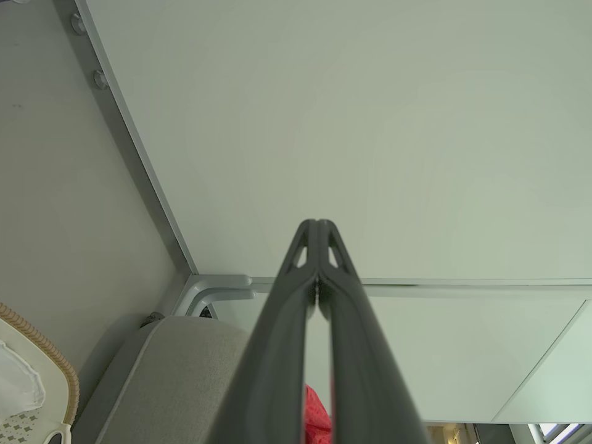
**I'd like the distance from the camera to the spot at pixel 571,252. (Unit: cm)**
Roughly 71.7cm.

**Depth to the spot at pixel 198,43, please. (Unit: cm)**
Estimated at 58.1cm.

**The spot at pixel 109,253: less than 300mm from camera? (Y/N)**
N

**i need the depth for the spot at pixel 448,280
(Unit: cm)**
83.6cm or so.

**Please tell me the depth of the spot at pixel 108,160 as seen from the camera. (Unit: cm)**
66.9cm, roughly.

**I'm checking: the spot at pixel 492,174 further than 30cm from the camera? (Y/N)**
Y

